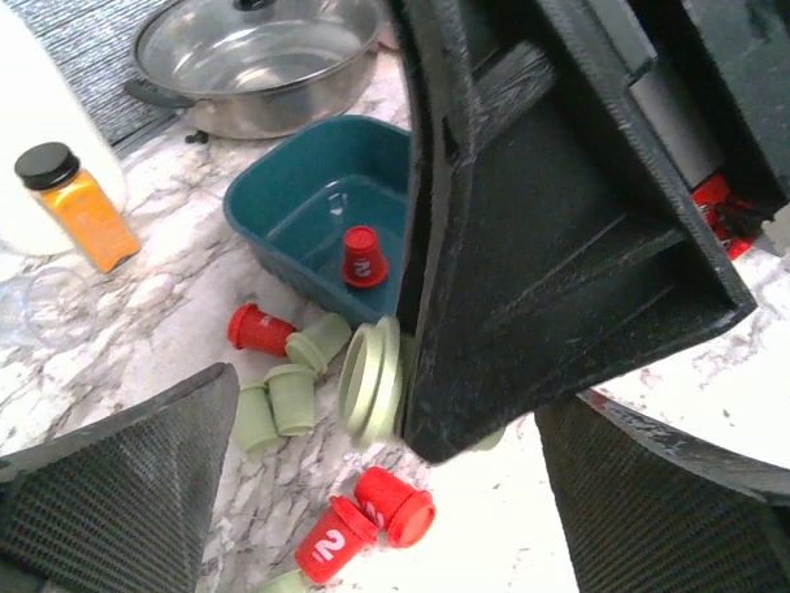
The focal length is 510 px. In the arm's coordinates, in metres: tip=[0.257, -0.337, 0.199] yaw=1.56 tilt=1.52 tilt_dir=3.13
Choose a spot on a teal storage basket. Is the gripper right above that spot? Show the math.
Teal storage basket: pixel (285, 208)
Where the gripper would land: (366, 375)
Offset right in the image ≈ -0.099 m
Offset up in the image ≈ 0.275 m
Image right, in the arm's axes = (cos(yaw), sin(yaw)) = (cos(1.56), sin(1.56)) = (0.011, 1.000)
Image up, in the arm's axes = (-sin(yaw), cos(yaw)) = (-1.000, 0.011)
Move = offset right × image right + offset up × image up = -0.099 × (0.011, 1.000) + 0.275 × (-1.000, 0.011) = (-0.276, -0.096) m
Target = tip + move = (0.257, -0.337) + (-0.276, -0.096) = (-0.019, -0.433) m
Length of the move = √((-0.276)² + (-0.096)²) = 0.292 m
Lined up (within 0.02 m)? 0.292 ≥ 0.02, so no
